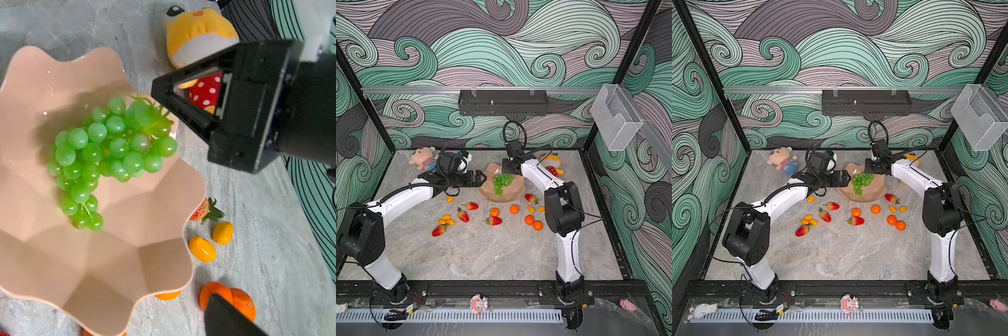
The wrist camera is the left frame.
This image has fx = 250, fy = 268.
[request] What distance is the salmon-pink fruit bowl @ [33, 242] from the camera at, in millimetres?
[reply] 205 mm
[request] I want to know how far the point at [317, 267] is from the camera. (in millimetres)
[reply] 600 mm
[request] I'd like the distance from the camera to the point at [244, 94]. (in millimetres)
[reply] 160 mm
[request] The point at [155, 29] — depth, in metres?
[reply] 0.451 m
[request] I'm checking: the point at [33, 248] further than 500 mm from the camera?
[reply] no
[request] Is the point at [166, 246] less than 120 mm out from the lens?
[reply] no
